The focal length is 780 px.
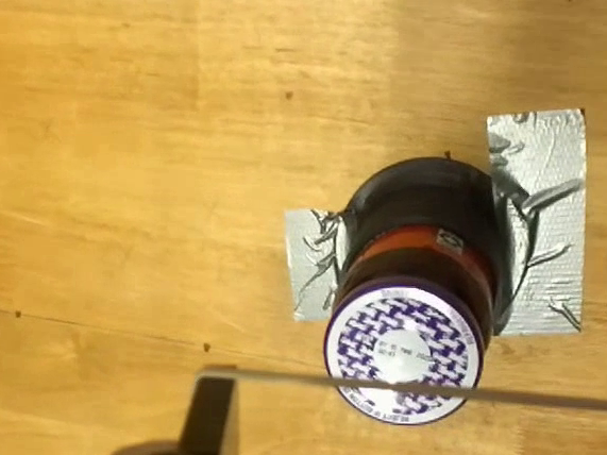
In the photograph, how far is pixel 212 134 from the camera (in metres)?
0.455

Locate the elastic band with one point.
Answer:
(573,402)

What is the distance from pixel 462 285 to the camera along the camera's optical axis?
32.6cm

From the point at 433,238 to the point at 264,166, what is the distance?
0.134 metres

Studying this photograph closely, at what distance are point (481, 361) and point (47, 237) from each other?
0.306 metres

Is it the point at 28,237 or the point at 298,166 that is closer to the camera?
the point at 298,166

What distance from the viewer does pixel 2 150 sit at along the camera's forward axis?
1.604 feet

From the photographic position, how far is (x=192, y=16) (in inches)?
17.22

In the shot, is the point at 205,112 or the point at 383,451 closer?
the point at 205,112

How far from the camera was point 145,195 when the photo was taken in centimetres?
47.5

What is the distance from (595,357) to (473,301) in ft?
0.523

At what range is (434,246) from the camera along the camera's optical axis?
13.68 inches

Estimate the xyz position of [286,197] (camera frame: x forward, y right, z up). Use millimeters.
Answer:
(455, -10, 17)

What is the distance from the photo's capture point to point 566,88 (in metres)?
0.405

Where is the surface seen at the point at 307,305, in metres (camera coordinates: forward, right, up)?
(0.471, 0.003, -0.048)

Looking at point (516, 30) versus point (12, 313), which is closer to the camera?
point (516, 30)

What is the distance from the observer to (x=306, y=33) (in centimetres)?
42.6
